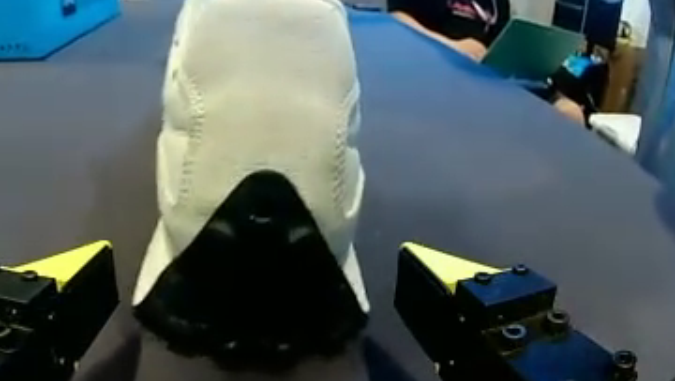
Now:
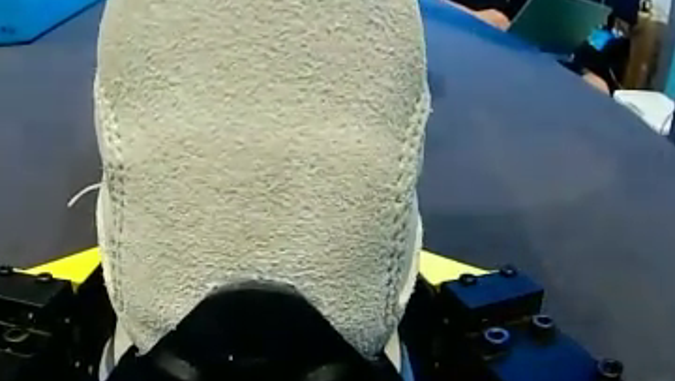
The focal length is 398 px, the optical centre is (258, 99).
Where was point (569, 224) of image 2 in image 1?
[514, 211]
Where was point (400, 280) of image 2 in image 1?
[362, 202]
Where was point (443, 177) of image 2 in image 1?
[408, 175]
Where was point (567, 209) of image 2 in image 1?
[514, 201]
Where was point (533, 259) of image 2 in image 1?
[481, 235]
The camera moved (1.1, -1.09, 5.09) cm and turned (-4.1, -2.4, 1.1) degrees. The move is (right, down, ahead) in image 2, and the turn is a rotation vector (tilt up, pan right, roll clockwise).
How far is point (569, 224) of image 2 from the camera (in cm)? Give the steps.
Match in image 1: (514, 211)
Lens distortion: too large to triangulate
Depth by eye ≈ 14.7 cm
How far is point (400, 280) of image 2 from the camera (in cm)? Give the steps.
Match in image 1: (362, 202)
Lens distortion: too large to triangulate
Depth by eye ≈ 6.4 cm
